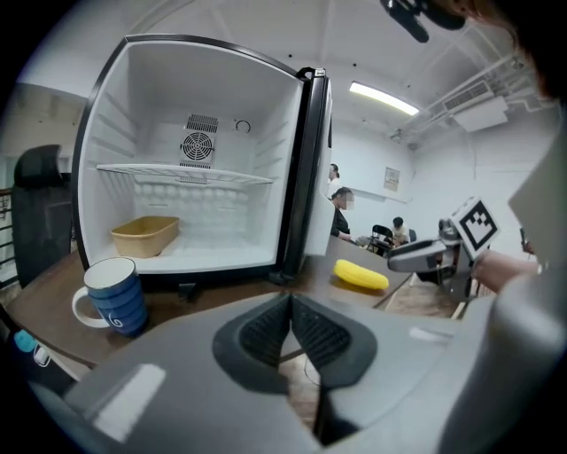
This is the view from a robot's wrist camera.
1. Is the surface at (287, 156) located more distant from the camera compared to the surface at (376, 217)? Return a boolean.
false
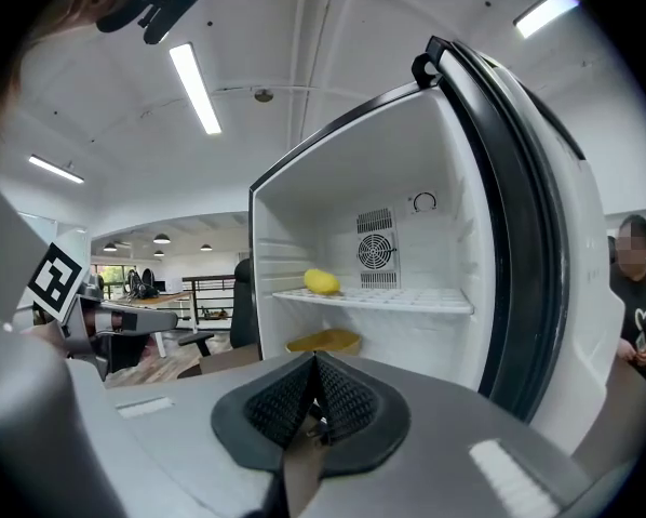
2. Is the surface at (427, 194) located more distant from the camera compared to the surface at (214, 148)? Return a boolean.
false
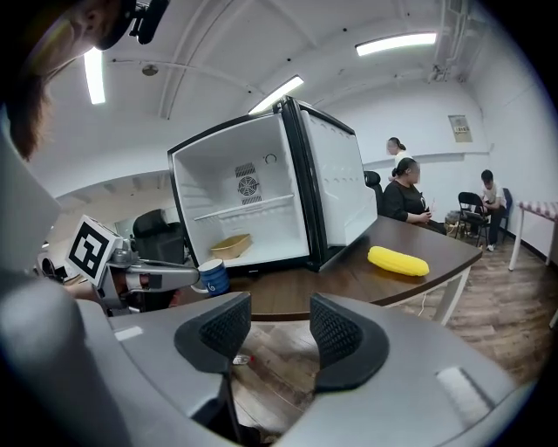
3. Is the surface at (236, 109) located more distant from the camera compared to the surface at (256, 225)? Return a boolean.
true
